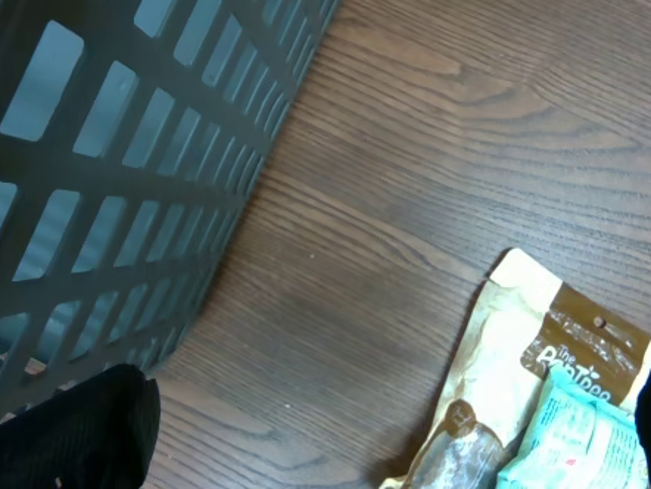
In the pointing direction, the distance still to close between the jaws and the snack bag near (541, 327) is 0.178 m.
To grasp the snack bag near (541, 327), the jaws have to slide right.
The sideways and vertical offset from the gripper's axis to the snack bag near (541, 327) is 0.104 m right and 0.123 m down.
